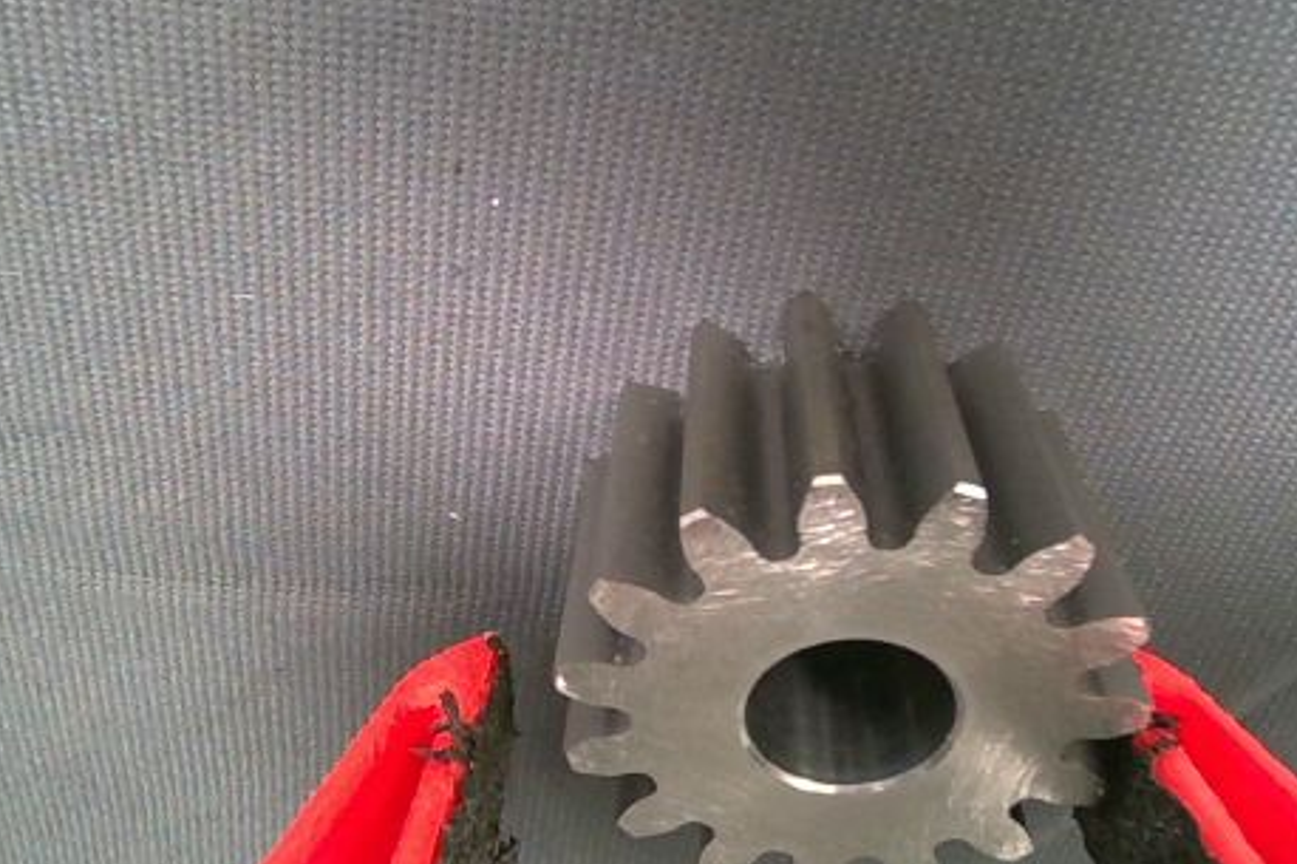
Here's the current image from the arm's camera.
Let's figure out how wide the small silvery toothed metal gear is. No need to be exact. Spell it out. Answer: four centimetres
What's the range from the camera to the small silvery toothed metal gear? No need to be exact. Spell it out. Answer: seven centimetres
